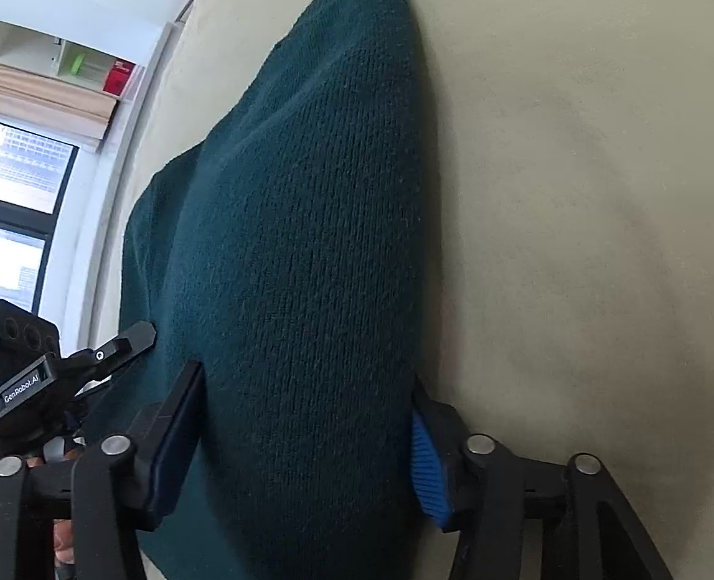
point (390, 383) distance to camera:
10 cm.
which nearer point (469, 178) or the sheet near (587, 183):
The sheet near (587, 183).
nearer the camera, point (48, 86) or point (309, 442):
Point (309, 442).
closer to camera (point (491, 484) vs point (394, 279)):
Point (491, 484).
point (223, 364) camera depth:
11 cm.
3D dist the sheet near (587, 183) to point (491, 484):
7 cm.
